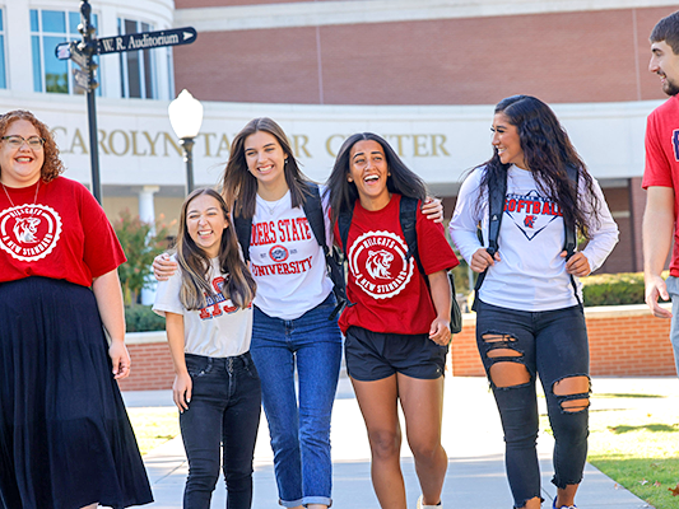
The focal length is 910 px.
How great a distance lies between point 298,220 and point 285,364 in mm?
725

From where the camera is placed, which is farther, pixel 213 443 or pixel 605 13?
pixel 605 13

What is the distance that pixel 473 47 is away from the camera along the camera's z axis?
29.3 m

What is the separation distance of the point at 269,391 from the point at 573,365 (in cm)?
147

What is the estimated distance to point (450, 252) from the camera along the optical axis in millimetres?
4396

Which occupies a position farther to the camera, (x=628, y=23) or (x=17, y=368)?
(x=628, y=23)

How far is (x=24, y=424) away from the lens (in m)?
3.95

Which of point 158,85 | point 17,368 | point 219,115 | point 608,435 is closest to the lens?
point 17,368

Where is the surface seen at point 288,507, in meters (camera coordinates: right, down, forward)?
(-0.25, 1.24, 4.48)

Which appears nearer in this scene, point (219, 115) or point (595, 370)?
point (595, 370)

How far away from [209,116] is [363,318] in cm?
1916

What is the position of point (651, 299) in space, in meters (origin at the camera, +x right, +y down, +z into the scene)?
(1.32, 0.19, 3.77)

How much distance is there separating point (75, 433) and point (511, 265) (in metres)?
2.10

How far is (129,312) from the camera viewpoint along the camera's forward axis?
50.5 feet

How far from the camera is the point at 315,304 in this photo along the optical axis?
4521 millimetres

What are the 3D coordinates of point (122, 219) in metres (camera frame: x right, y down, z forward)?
(-4.19, -0.68, 17.88)

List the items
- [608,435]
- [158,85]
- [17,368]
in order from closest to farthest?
[17,368]
[608,435]
[158,85]

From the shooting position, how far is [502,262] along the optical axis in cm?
431

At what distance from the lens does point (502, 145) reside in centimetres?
445

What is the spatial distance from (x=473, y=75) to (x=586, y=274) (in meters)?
25.8

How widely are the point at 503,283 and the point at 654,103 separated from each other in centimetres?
2266

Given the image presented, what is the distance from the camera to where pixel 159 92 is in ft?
90.4

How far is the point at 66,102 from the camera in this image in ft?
70.7
